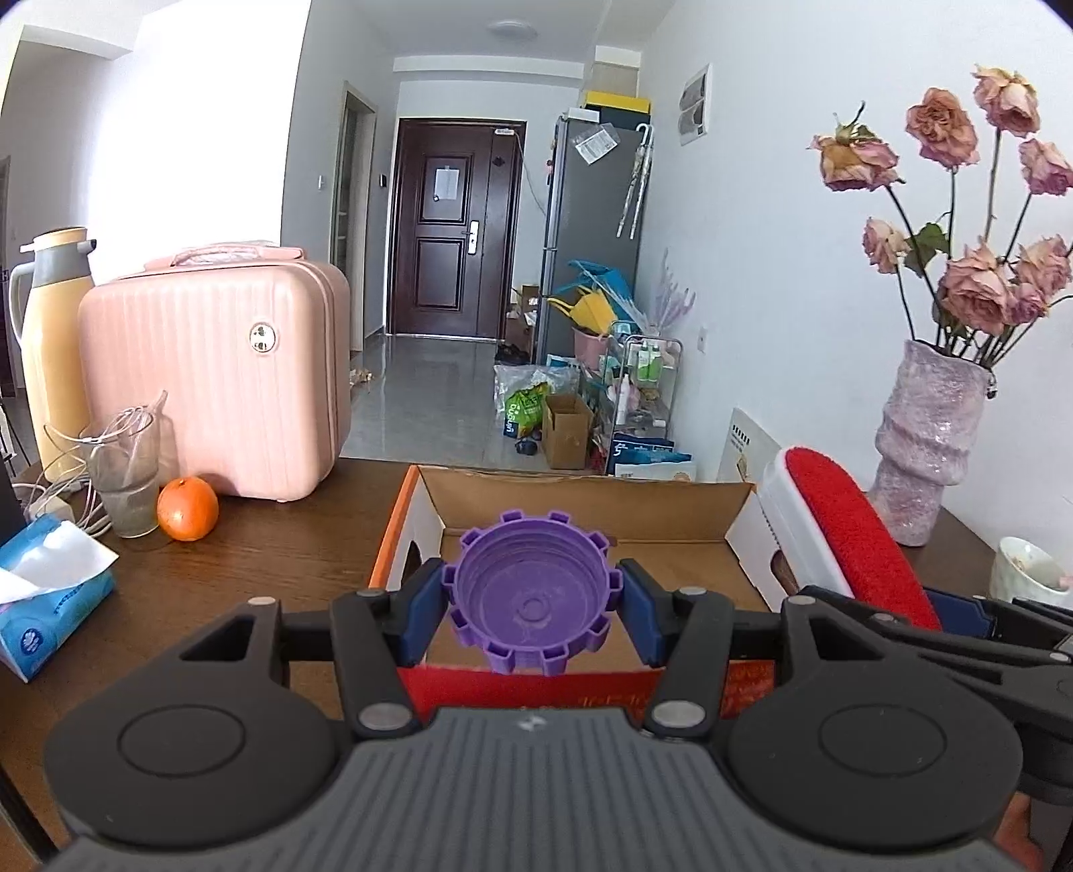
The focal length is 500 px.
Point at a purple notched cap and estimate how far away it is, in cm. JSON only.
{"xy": [530, 593], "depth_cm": 14.5}
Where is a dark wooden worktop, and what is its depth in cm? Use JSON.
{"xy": [267, 549], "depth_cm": 39.9}
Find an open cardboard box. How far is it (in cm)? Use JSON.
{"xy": [670, 509], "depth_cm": 46.1}
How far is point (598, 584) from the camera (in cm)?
14.0
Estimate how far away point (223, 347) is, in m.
0.383
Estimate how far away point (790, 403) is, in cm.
117.9
